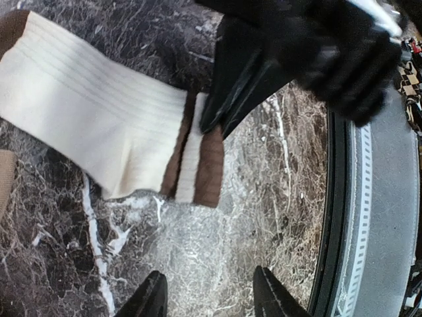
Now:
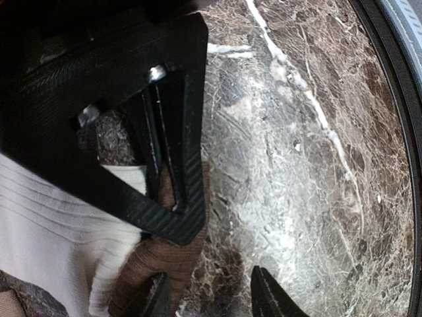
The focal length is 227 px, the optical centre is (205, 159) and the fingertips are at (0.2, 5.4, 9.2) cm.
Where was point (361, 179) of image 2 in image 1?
[294, 176]
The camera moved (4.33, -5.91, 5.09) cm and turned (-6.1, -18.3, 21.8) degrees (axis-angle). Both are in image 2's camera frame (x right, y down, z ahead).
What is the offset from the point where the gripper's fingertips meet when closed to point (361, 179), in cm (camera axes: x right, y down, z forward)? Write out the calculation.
Same point in image 1: (294, 176)
Lens distortion: large, but it has little effect on this depth
With the camera's turn undone = (294, 176) rotated by (6.1, 18.3, -21.8) degrees = (387, 96)
Parallax in y = 96 - 179 = -83 px
Pixels from centre = 96 - 159 = -63 px
Depth = (focal length * move down - pixels from centre * move ahead) / parallax = (227 * (-5.91) - (-63) * 5.09) / (-83) = (-1341.57 - (-320.67)) / (-83) = -1020.9 / (-83) = 12.3 cm
Right of the camera: about 10.2 cm
Down from the camera: about 1.3 cm
Offset = (right, down, depth) - fingertips = (10.2, 1.3, 12.3) - (0.2, 5.4, 9.2) = (10.0, -4.1, 3.1) cm
Between the fingers? no
